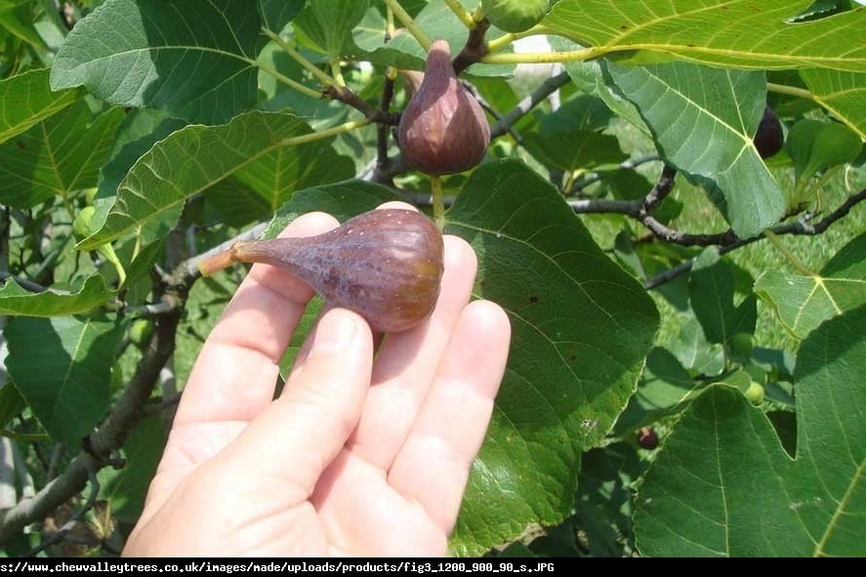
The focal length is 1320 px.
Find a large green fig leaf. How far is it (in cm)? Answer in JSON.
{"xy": [545, 353], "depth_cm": 51.1}
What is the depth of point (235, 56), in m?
0.554
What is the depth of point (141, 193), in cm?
49.1
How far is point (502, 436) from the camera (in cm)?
51.7
